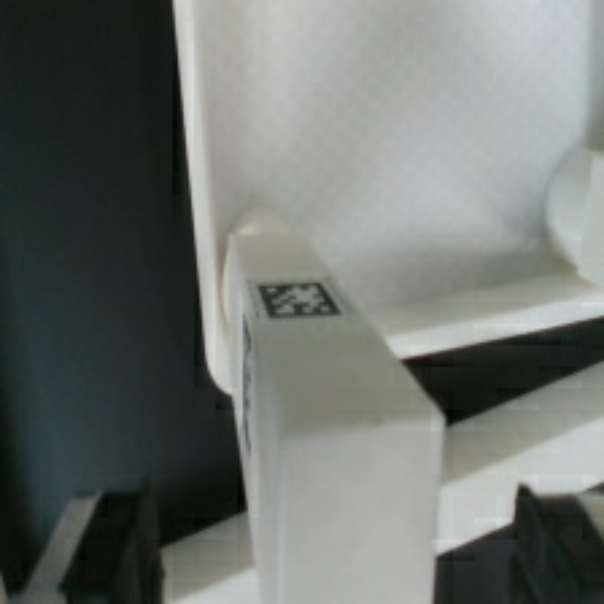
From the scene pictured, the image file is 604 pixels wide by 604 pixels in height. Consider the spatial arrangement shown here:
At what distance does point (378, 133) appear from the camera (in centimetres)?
20.4

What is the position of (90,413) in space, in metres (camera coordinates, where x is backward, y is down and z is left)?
(-0.207, 0.032, 0.105)

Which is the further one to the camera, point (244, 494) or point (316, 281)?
point (244, 494)

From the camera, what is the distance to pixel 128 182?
0.637 feet

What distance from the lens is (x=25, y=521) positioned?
211 mm

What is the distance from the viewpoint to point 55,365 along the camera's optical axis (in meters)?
0.20

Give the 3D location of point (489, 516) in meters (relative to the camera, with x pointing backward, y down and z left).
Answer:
(-0.208, 0.060, -0.089)

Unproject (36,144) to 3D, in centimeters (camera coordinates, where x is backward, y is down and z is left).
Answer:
(-18.7, -3.8, 11.8)

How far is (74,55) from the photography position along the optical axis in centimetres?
18.4

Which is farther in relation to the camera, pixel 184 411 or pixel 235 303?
pixel 184 411

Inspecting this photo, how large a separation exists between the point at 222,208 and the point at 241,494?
85 millimetres

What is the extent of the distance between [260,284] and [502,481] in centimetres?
14.4

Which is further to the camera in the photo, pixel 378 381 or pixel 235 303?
pixel 235 303

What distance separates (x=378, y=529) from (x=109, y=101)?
16.6cm

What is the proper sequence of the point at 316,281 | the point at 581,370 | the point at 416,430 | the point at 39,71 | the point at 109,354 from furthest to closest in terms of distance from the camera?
the point at 581,370 > the point at 109,354 > the point at 39,71 > the point at 316,281 > the point at 416,430

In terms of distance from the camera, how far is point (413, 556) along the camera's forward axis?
8.0cm

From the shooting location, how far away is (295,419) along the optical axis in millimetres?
76

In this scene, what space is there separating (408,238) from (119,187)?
0.14 meters

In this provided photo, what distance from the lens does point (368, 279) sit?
21.3 centimetres

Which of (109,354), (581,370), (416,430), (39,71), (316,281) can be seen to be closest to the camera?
(416,430)

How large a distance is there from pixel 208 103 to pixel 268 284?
8.6 centimetres

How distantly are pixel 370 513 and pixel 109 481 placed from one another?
178 millimetres

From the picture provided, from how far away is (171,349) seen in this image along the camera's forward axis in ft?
0.68
